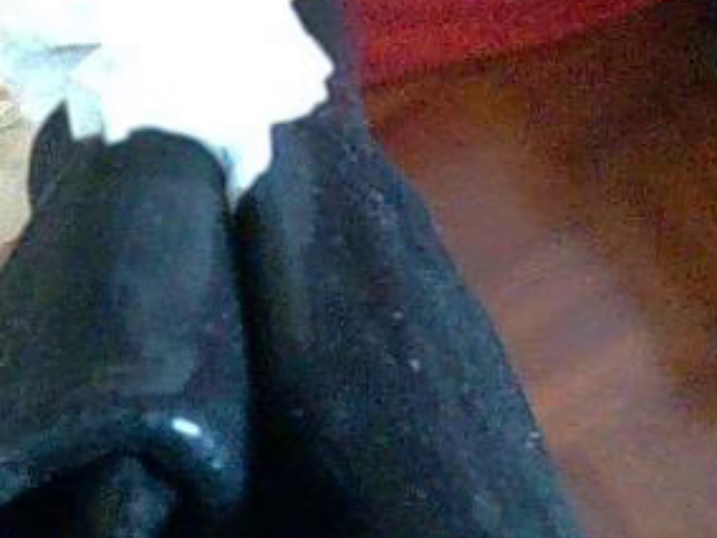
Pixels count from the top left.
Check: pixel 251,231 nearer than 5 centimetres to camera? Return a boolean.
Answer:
False
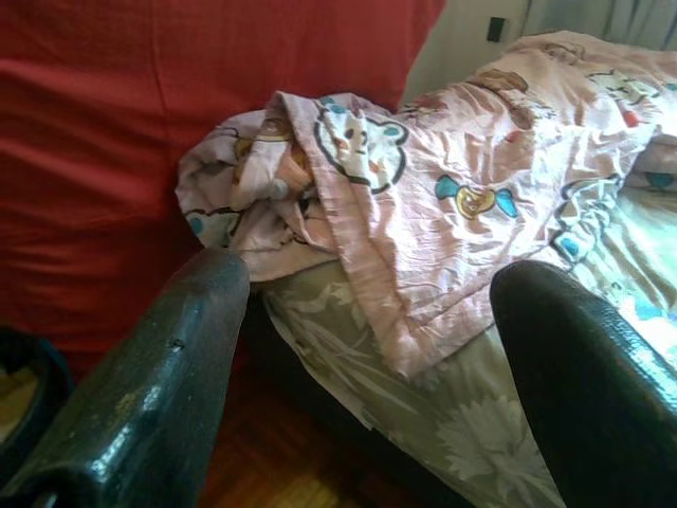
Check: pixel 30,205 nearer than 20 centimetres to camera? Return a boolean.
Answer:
False
